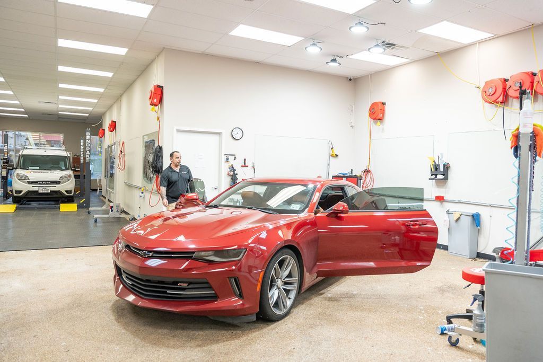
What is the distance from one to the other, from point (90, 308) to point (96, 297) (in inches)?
11.7

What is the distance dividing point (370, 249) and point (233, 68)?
199 inches

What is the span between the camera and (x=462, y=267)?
5.42m

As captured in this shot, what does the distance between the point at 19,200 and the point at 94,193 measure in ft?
20.5

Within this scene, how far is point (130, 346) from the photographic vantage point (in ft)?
8.72

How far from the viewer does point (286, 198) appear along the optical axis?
3.79 meters

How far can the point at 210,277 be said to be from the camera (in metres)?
2.74

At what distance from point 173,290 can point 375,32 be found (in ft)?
16.2

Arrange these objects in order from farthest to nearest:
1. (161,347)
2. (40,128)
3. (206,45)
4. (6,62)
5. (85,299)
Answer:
(40,128) → (6,62) → (206,45) → (85,299) → (161,347)

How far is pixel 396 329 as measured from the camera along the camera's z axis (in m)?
3.11

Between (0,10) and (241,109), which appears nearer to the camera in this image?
(0,10)

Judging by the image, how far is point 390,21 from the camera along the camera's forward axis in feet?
18.1

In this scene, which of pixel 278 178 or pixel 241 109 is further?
pixel 241 109

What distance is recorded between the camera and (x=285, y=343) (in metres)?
2.78

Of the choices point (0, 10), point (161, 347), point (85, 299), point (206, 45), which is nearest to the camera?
point (161, 347)

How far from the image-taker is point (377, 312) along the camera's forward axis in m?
3.49

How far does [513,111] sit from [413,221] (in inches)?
129

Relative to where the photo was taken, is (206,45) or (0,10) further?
(206,45)

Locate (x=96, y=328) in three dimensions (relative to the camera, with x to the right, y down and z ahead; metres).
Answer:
(-1.30, 1.10, 2.95)

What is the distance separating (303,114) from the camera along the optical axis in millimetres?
8328

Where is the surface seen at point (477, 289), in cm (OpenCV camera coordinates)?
(224, 118, 430)

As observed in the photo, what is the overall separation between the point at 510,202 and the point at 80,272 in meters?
5.84

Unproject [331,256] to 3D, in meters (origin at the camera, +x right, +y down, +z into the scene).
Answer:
(0.55, 0.69, 3.65)
